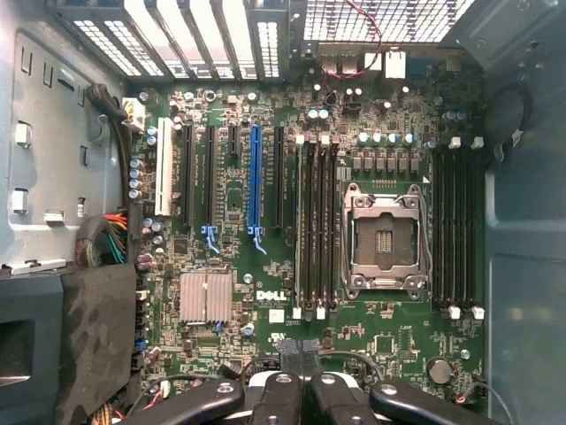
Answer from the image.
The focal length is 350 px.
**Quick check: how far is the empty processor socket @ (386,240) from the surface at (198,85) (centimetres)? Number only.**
22.4

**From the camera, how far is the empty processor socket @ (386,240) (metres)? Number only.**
0.313

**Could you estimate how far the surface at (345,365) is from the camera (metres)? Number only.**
0.309

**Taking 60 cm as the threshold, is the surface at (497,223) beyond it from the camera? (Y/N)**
N

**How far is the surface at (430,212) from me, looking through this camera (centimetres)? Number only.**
31.6

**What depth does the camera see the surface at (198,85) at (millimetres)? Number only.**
323

